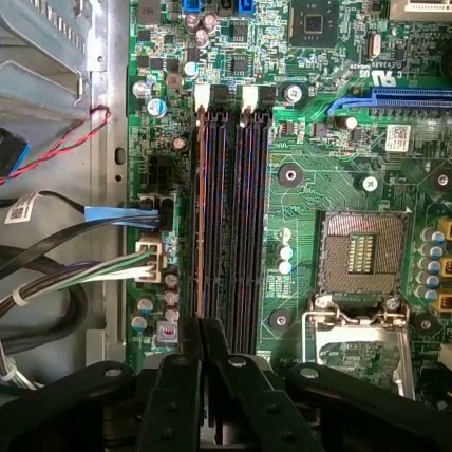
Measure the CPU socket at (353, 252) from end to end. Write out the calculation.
Real size ≈ 4.1 cm
Endpoints: (321, 252), (402, 254)
Apparent size = √((402 − 321)² + (254 − 252)²) = 81 px
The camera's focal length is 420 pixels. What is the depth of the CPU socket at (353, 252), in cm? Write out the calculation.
Distance from the camera = focal length × real size / apparent size = 420 × 4.1 / 81 = 21.3 cm
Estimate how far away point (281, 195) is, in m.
0.206
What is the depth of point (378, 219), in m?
0.206
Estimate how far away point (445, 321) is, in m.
0.215
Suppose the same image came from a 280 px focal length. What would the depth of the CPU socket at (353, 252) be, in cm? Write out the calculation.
Distance from the camera = focal length × real size / apparent size = 280 × 4.1 / 81 = 14.2 cm
